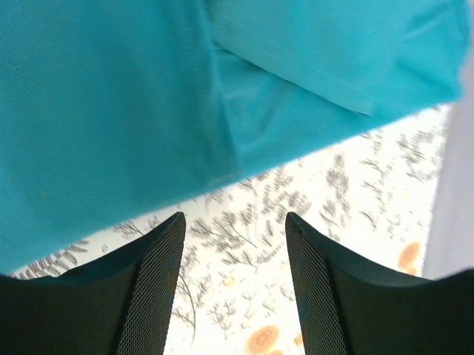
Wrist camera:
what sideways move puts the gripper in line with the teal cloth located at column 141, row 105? left: 5 cm
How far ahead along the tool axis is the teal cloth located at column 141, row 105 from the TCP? 5 cm
